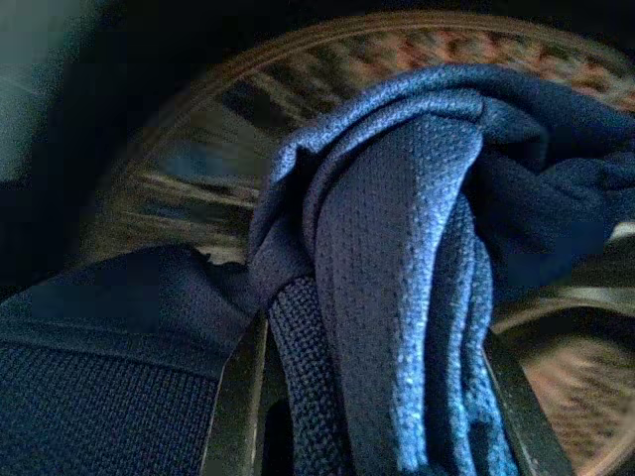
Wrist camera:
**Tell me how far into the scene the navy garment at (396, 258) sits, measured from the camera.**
6.6 cm

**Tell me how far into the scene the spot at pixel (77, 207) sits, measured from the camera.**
18.0 cm

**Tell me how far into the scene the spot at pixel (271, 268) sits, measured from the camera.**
9.0 cm

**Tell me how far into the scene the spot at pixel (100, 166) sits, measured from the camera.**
17.1 cm

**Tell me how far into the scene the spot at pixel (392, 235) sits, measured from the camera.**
6.8 cm

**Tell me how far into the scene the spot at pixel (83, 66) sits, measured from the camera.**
12.3 cm

